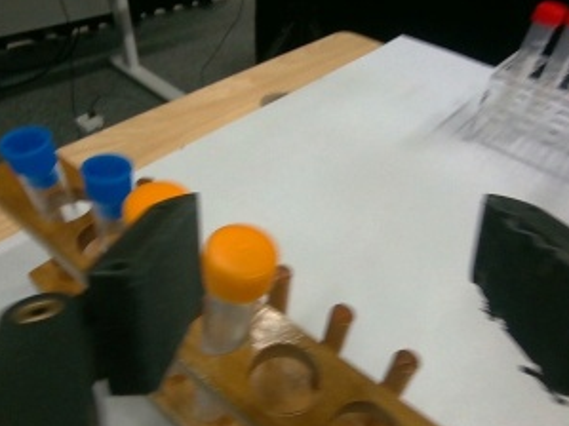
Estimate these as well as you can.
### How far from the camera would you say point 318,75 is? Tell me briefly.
Point 318,75 has a depth from the camera of 20.6 inches.

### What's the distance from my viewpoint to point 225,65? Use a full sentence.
The distance between the camera and point 225,65 comes out to 73.4 inches.

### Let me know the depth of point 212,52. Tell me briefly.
Point 212,52 sits 77.3 inches from the camera.

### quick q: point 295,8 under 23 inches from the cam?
No.

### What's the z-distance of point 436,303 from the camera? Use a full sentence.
The distance between the camera and point 436,303 comes out to 10.1 inches.

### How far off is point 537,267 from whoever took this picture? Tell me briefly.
From the lens, point 537,267 is about 2.8 inches away.

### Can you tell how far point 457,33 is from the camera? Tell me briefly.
The range from the camera to point 457,33 is 41.8 inches.

